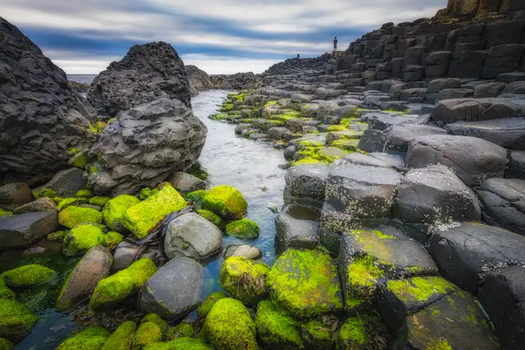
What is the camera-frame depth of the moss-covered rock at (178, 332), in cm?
305.7
